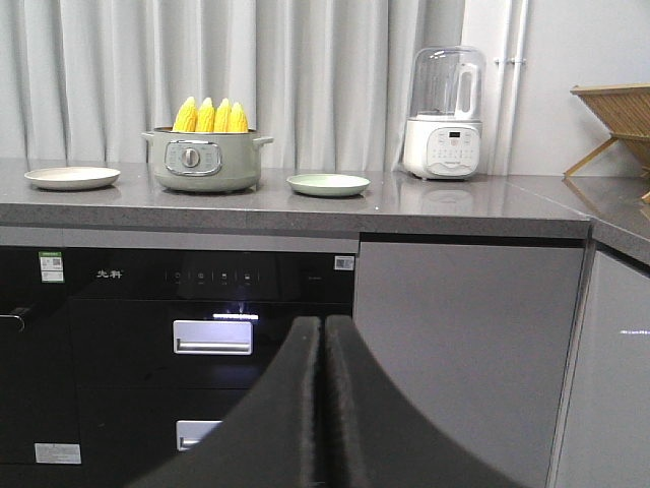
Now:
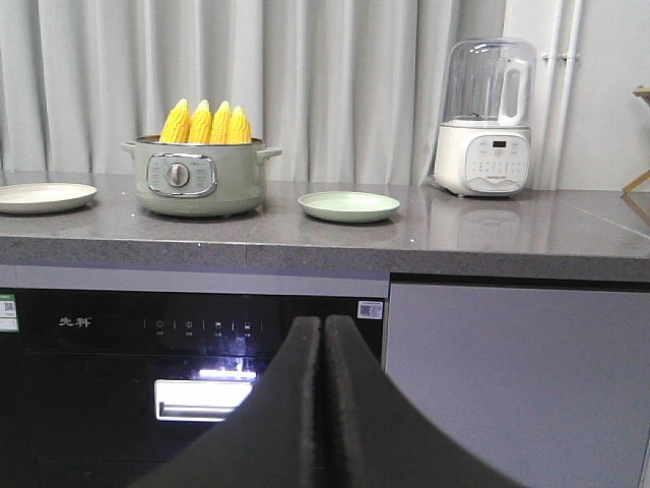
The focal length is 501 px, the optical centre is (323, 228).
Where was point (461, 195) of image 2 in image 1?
[424, 178]
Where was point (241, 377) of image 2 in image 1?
[242, 318]
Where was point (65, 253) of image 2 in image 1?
[104, 218]
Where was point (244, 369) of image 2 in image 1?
[244, 311]
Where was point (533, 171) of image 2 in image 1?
[487, 158]
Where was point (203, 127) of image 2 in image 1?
[208, 120]
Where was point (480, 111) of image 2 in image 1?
[441, 107]
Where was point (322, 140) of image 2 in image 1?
[307, 132]
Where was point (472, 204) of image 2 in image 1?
[433, 186]
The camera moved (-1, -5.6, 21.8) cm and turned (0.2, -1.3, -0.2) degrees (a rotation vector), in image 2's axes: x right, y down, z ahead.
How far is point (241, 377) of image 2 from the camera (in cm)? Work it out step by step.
Same point in image 1: (242, 318)
Lens distortion: small
With the camera's turn undone = (242, 318) rotated by (-0.2, 1.3, 0.2) degrees = (253, 319)
Parallax in y = 319 - 377 = -58 px
Pixels from centre = 319 - 228 = 91 px
Depth = (focal length × move down - pixels from centre × move ahead) / parallax = (501 × (-5.6) - 91 × 21.8) / (-58) = (-2805.6 - 1983.8) / (-58) = -4789.4 / (-58) = 82.6 cm
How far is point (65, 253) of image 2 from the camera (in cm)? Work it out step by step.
Same point in image 1: (104, 218)
Lens distortion: small
With the camera's turn undone = (104, 218) rotated by (-0.2, 1.3, 0.2) degrees = (117, 219)
Parallax in x = 117 - 65 = 52 px
Pixels from centre = 117 - 323 = -206 px
Depth = (focal length × move right - pixels from centre × move ahead) / parallax = (501 × (-1) - (-206) × 21.8) / 52 = (-501 - (-4490.8)) / 52 = 3989.8 / 52 = 76.7 cm
